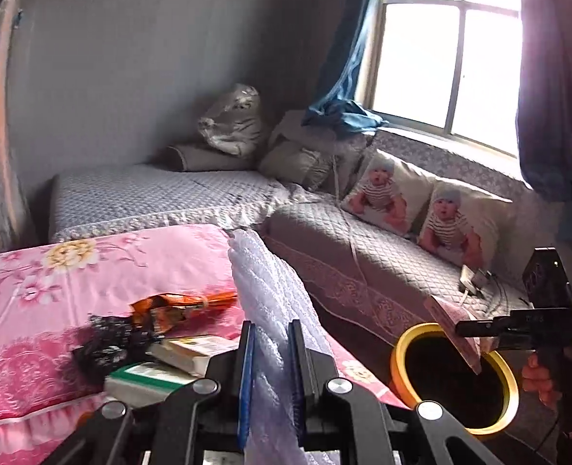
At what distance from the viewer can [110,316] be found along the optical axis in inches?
13.98

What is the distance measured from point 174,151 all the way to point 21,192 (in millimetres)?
996

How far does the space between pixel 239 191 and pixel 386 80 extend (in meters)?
1.520

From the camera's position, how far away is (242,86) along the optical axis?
5.889ft

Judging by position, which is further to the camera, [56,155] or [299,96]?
[299,96]

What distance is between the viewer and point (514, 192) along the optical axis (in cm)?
115.4

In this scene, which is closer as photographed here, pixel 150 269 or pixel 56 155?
pixel 150 269

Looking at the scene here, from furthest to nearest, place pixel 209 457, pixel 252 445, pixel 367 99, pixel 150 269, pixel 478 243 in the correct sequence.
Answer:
pixel 367 99 → pixel 478 243 → pixel 150 269 → pixel 209 457 → pixel 252 445

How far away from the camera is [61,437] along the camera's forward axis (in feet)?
0.599

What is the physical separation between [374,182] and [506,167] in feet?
2.655

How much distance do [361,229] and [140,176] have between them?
1.215 metres

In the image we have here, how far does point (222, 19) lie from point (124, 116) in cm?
100.1

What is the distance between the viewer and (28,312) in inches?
12.48

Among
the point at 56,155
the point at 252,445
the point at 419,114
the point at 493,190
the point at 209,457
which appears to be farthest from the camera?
the point at 419,114

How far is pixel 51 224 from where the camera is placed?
88.2cm

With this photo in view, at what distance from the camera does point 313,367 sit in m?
0.088

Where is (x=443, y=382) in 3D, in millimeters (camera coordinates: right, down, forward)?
(320, 292, 480)

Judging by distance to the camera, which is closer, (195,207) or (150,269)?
(150,269)

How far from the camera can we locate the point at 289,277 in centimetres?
14.7

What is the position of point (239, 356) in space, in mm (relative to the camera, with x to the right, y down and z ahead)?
(-15, 41, 92)

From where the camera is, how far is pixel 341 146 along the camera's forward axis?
71.13 inches

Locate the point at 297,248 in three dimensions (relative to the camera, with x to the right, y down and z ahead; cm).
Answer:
(4.9, 6.7, 125.0)

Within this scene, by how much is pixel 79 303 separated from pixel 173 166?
1.573 meters
